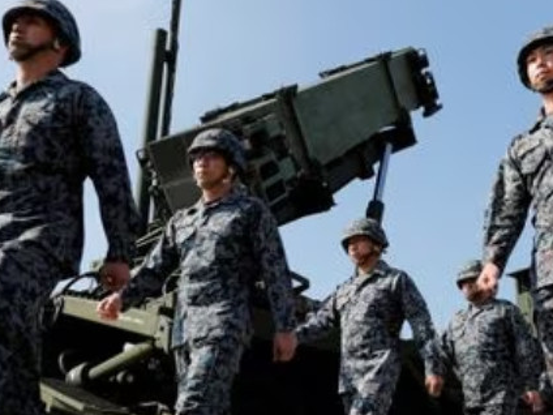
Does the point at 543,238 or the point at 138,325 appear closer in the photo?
the point at 543,238

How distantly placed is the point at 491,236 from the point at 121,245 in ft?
5.04

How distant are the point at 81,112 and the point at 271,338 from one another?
304 centimetres

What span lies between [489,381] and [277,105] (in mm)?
2443

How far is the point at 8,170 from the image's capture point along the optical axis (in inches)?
138

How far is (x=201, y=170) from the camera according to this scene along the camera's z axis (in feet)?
15.8

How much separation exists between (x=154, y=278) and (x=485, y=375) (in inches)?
120

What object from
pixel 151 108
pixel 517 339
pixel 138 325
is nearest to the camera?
pixel 138 325

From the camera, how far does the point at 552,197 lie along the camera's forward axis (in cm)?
387

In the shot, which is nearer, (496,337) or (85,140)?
(85,140)

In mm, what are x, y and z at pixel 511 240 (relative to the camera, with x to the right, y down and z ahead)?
(953, 135, 4122)

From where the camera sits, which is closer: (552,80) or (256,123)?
(552,80)

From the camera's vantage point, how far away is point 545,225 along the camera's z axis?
12.7 ft

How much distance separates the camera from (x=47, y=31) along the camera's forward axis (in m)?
3.74

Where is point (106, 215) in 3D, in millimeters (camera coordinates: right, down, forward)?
(-590, 30, 3542)

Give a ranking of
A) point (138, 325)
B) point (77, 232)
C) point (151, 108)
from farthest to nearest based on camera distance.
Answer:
point (151, 108) > point (138, 325) > point (77, 232)

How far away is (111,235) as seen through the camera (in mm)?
3534

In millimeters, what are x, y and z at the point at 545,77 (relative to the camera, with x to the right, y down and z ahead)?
(1041, -501, 3960)

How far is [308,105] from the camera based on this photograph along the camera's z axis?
7547mm

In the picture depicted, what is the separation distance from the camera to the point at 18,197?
345 centimetres

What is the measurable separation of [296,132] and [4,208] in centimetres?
412

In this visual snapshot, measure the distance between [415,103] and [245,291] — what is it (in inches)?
180

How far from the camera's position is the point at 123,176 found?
11.7 ft
